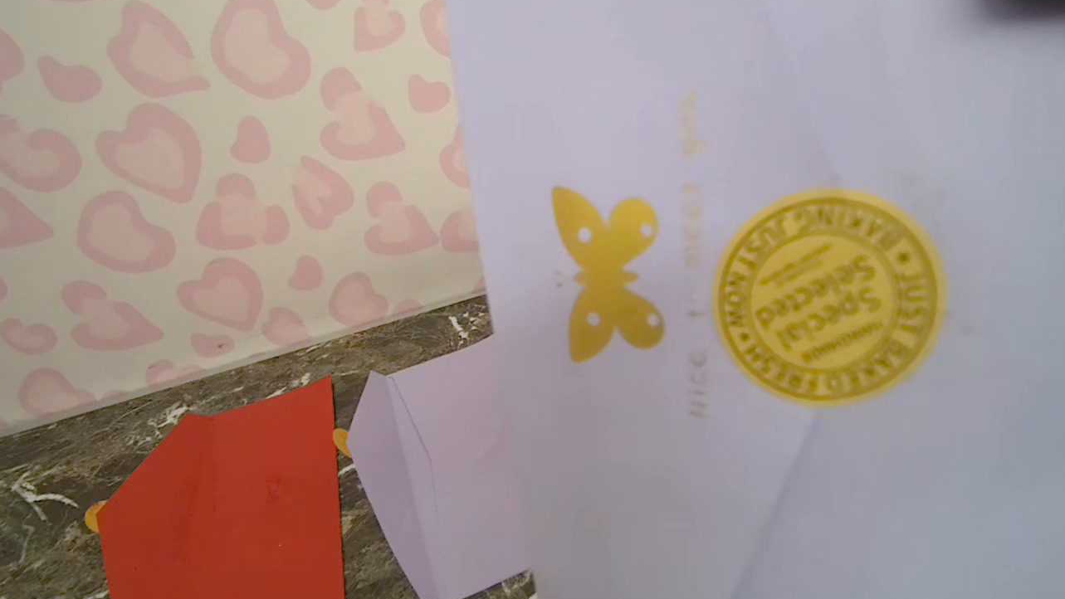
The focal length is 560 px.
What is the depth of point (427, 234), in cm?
56.8
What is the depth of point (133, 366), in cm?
55.3
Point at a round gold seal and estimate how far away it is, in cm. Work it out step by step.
Location: (828, 297)
Edges: (829, 191), (829, 406)
Size in pixels = 406 − 191 = 215 px
True size ≈ 2.4 cm
Depth = focal length × true size / size in pixels = 560 × 2.4 / 215 = 6.3 cm
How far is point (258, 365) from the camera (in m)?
0.545
